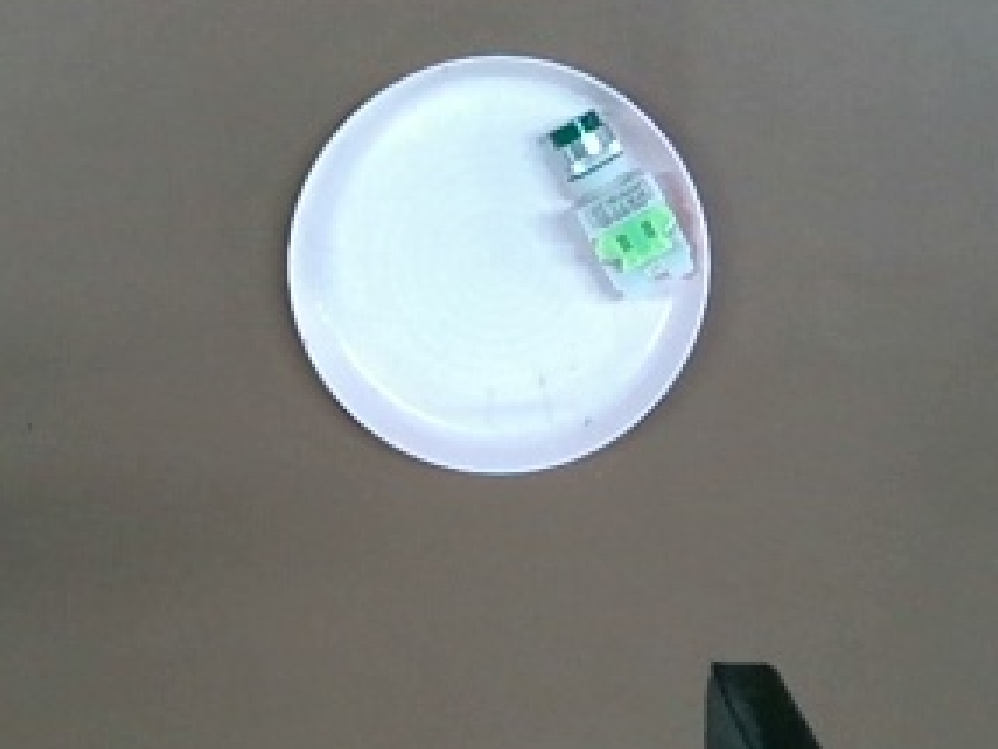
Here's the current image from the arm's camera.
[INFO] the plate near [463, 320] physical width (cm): 18
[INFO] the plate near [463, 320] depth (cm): 60
